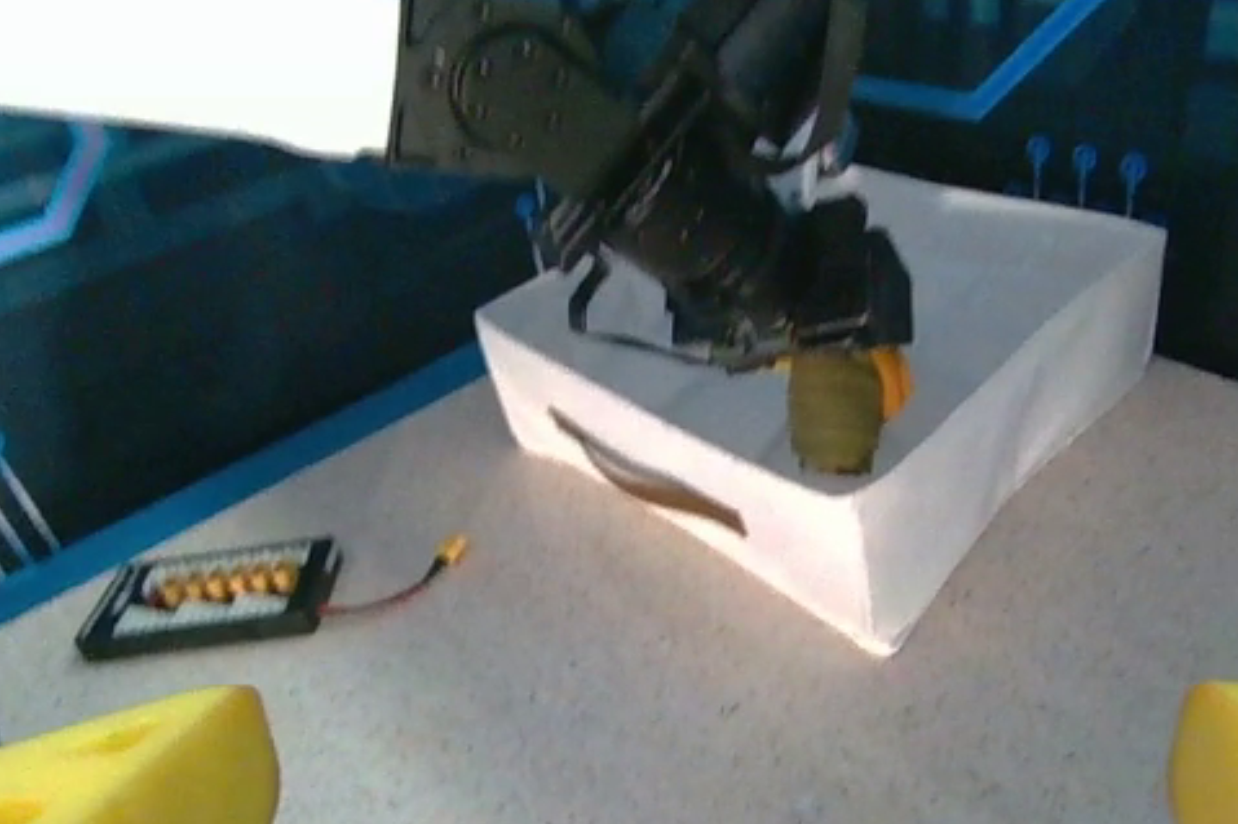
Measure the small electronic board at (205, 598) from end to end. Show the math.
Real size ≈ 15.3 cm
Edge pixels: (90, 613), (334, 582)
Size in the image = √((334 − 90)² + (613 − 582)²) = 246 px
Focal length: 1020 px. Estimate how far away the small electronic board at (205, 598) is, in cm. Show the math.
Depth = focal length × real size ÷ size in the image = 1020 × 15.3 ÷ 246 = 63.4 cm
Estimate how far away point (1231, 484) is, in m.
0.588
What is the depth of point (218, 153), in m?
0.708
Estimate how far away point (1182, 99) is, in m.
0.642
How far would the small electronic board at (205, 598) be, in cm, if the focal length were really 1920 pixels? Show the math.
Depth = focal length × real size ÷ size in the image = 1920 × 15.3 ÷ 246 = 119.4 cm
